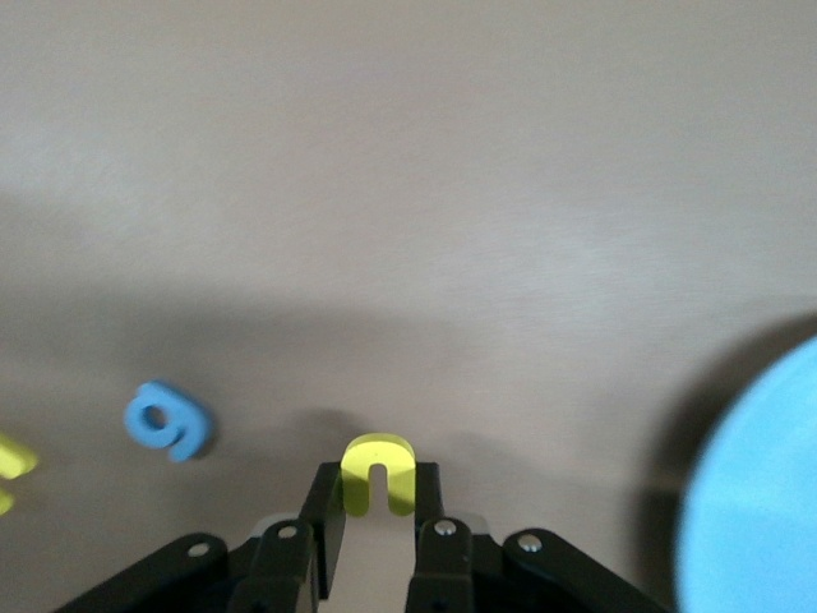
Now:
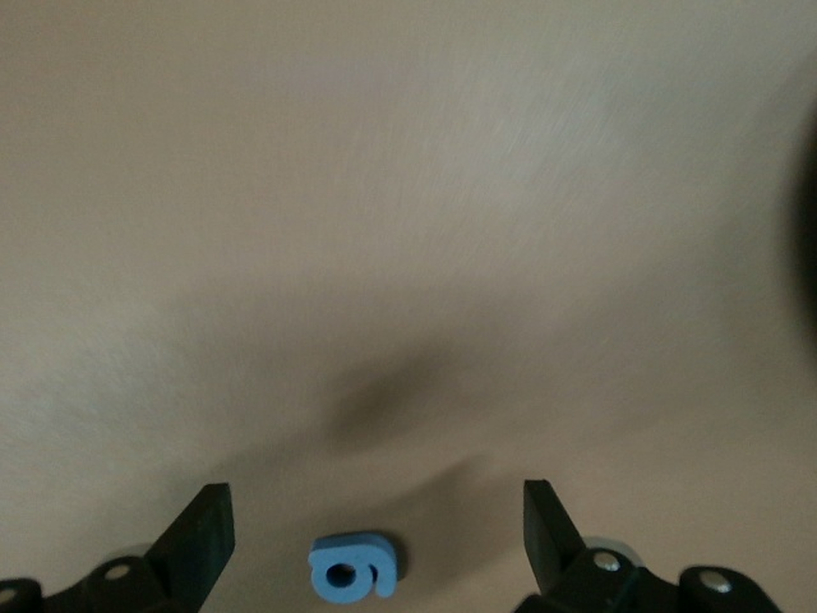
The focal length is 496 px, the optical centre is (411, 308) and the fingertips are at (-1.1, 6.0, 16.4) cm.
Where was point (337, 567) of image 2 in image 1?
[156, 409]
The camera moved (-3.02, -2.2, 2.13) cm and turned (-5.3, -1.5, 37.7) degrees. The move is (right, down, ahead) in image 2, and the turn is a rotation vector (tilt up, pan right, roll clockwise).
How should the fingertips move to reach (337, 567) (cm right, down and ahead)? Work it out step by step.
Match in image 1: (156, 409)
Lens distortion: small
With the camera's turn undone = (156, 409) rotated by (5.3, 1.5, -37.7) degrees = (274, 489)
Disparity in y = 489 - 567 = -78 px
Pixels from centre = 489 - 308 = 181 px
Depth = (focal length * move down - pixels from centre * move ahead) / disparity = (496 * (-2.2) - 181 * 2.13) / (-78) = (-1091.2 - 385.53) / (-78) = -1476.73 / (-78) = 18.9 cm
Right of the camera = (x - centre x) * depth / focal length = (337 - 411) * 18.9 / 496 = -2.8 cm
Down from the camera = (y - centre y) * depth / focal length = (567 - 308) * 18.9 / 496 = 9.9 cm
Offset = (right, down, depth) - fingertips = (-2.8, 9.9, 18.9) - (-1.1, 6.0, 16.4) = (-1.7, 3.9, 2.5) cm
Is that point where the fingertips would close? no
